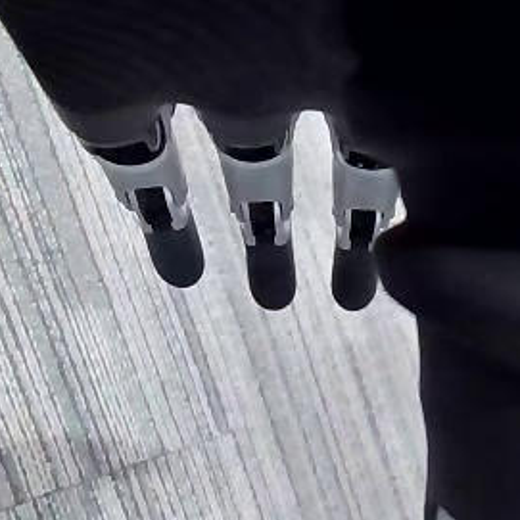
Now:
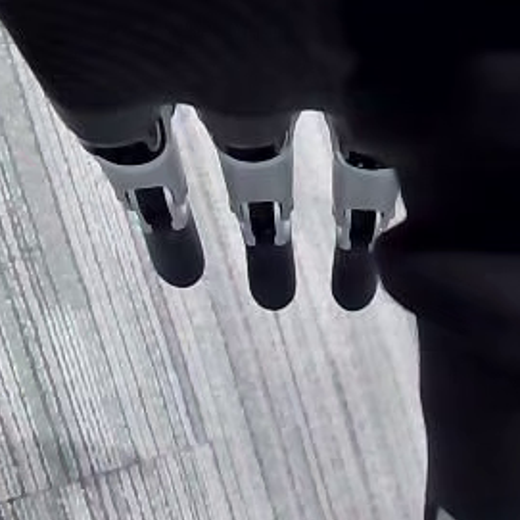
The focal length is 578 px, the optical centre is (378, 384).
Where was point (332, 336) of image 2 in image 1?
[348, 322]
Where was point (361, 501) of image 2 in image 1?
[382, 484]
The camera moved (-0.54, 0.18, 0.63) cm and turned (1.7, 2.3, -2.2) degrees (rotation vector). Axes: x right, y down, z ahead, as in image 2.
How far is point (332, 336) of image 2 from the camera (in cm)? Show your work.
Match in image 1: (348, 322)
Lens distortion: small
Without the rotation = (348, 322) rotated by (-1.7, -2.3, 2.2) degrees = (327, 338)
Parallax in x = 327 - 332 = -5 px, too small to triangulate
Depth by eye ~ 47.9 cm
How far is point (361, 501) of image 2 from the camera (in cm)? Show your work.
Match in image 1: (382, 484)
Lens distortion: small
Without the rotation = (382, 484) rotated by (-1.7, -2.3, 2.2) degrees = (355, 501)
Parallax in x = 355 - 361 = -6 px, too small to triangulate
Depth by eye ~ 46.8 cm
